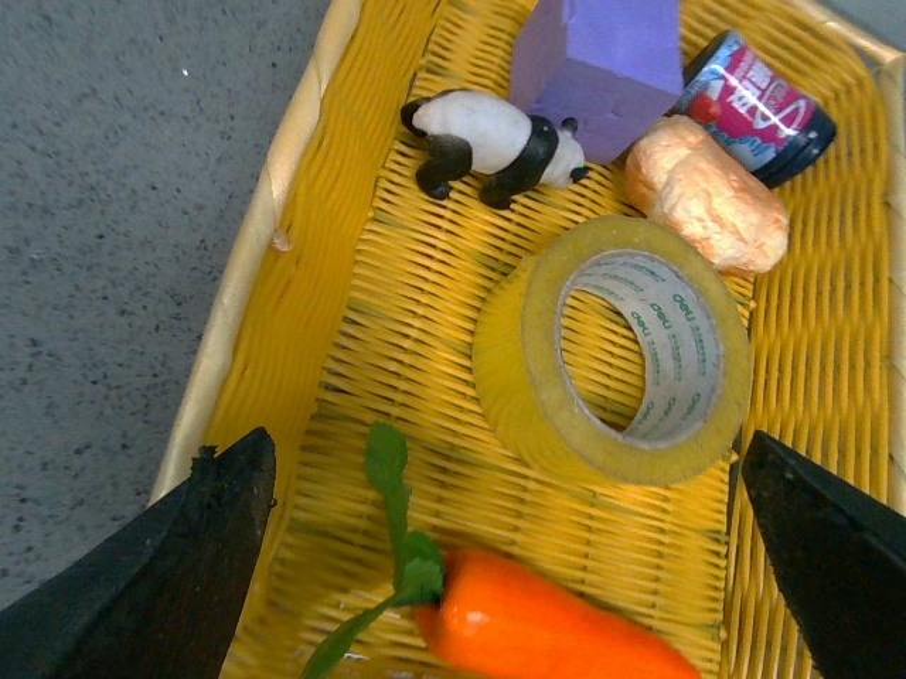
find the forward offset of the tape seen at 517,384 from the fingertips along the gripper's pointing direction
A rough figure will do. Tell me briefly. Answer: Still 98 millimetres.
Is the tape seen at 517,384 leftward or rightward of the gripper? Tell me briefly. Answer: Right, I think.
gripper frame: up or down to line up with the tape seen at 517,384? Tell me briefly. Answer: Move the gripper down.
